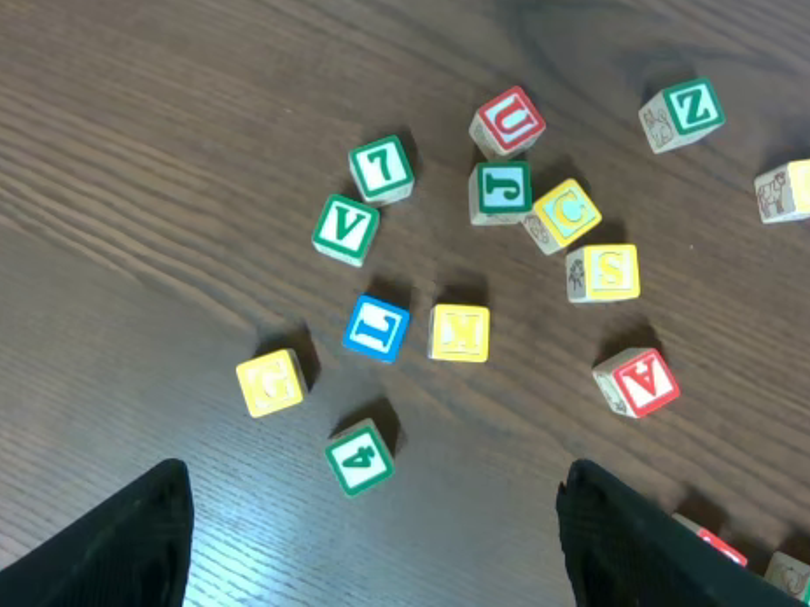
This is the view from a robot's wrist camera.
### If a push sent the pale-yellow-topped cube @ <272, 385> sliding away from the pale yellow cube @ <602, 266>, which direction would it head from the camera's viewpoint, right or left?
Left

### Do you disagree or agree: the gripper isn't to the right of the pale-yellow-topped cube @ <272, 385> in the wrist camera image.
Disagree

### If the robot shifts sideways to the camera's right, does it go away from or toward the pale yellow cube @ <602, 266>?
Toward

